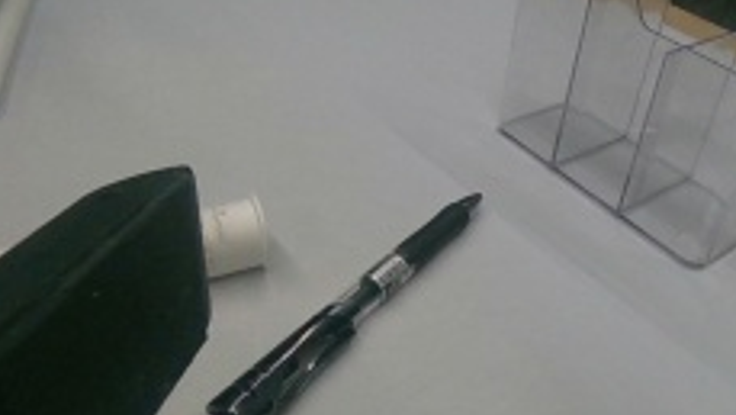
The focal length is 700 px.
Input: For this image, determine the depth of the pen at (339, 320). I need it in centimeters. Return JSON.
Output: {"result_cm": 23}
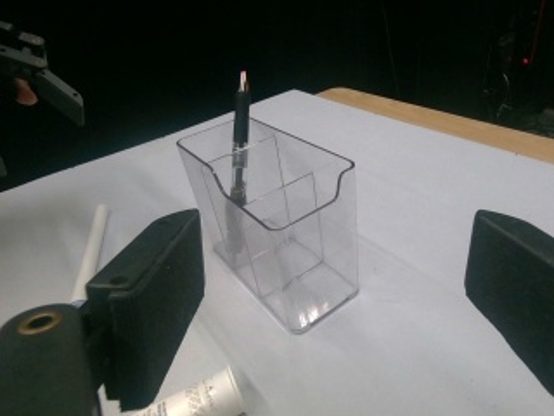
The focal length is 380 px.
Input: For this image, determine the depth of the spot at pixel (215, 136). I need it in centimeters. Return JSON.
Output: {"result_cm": 29}
